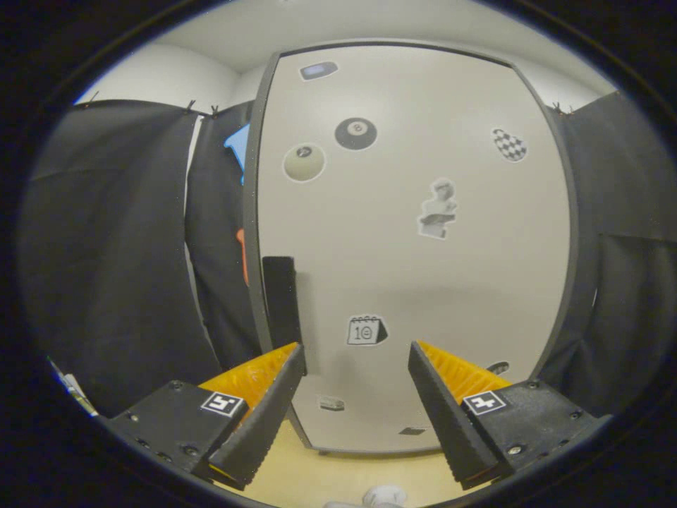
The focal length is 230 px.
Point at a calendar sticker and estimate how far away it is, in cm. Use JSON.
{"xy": [366, 329], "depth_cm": 23.9}
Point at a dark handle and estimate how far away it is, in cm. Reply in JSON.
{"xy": [279, 300], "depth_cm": 22.4}
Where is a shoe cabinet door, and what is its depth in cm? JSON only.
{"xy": [414, 248], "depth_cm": 21.6}
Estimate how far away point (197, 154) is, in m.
0.939
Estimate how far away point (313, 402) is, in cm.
27.4
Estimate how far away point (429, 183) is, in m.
0.202
